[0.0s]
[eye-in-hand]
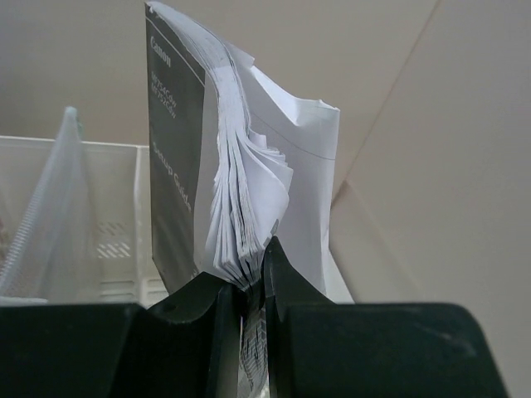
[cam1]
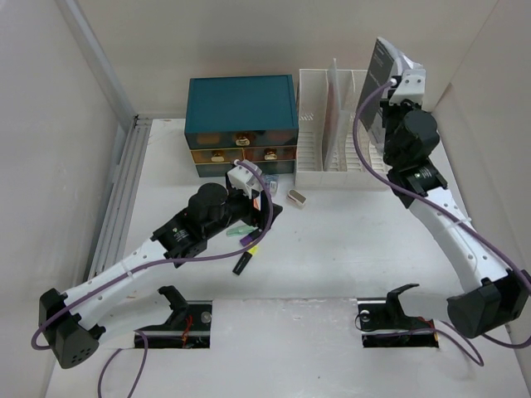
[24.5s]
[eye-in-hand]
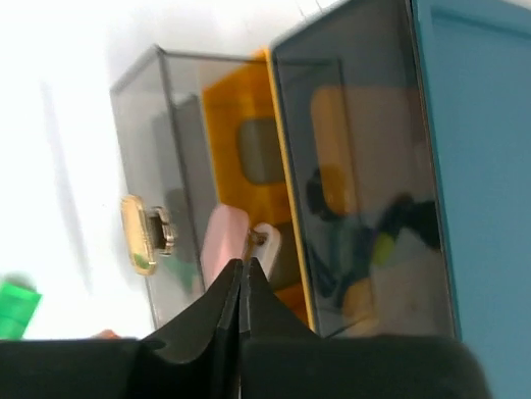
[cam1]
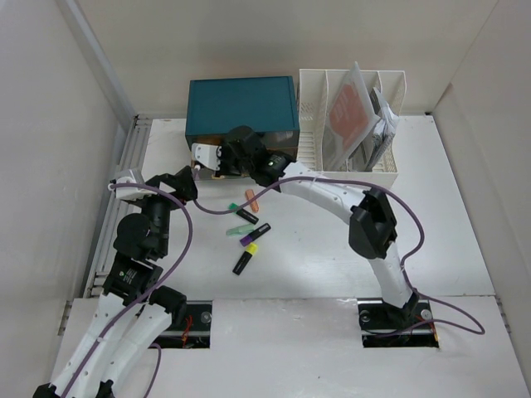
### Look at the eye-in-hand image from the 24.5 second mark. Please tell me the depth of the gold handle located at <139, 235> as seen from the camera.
0.19 m

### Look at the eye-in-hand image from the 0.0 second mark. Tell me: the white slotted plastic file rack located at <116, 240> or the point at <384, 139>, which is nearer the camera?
the white slotted plastic file rack located at <116, 240>

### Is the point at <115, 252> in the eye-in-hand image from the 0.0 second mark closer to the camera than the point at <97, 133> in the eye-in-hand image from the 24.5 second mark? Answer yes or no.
no

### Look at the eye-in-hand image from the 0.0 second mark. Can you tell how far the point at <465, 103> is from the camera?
0.43 m

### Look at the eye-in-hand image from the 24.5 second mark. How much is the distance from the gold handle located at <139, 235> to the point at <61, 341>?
0.16 m

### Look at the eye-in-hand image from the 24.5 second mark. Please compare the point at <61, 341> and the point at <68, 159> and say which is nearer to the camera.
the point at <61, 341>

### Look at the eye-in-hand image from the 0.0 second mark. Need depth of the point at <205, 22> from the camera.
0.41 m

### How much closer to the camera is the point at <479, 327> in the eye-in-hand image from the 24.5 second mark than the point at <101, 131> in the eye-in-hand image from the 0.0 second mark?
0.32 m

